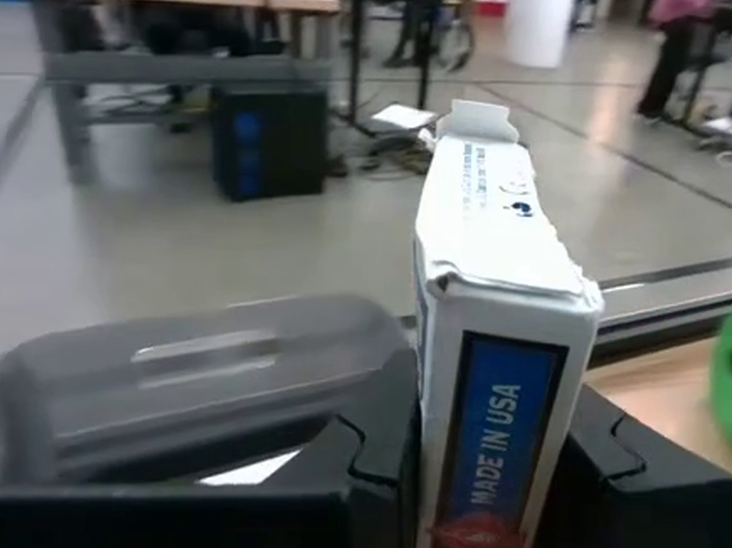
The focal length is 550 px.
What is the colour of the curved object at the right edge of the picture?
Bright green

Distance of the surface at [593, 495] from the lens? Give it in cm. A rough figure will do. Digits only.
6

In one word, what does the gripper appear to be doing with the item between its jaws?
Holding

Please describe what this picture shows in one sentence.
A dark gripper holds a small, worn white cardboard box with a blue panel reading "MADE IN USA", with a grey plastic object beside it and a blurred workspace with a shiny floor in the background.

Is the small card pack at [492, 362] or is the surface at [610, 190] the farther one from the camera?
surface at [610, 190]

Work out how far the surface at [125, 363] is from the camera's viewpoint. Give it in cm. A rough figure will do. Digits only.
21

